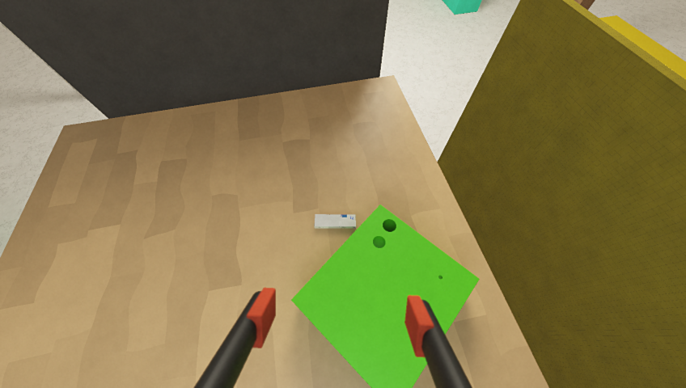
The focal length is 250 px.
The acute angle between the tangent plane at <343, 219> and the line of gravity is 90 degrees.
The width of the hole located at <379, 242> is 2 cm.
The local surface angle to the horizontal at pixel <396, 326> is 0 degrees.
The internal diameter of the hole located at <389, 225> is 2 cm.
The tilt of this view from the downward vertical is 30 degrees.
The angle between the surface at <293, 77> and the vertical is 0 degrees.
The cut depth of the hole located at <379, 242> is 1 cm.
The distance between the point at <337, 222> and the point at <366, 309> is 15 cm.
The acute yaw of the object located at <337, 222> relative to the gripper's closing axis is 2 degrees.
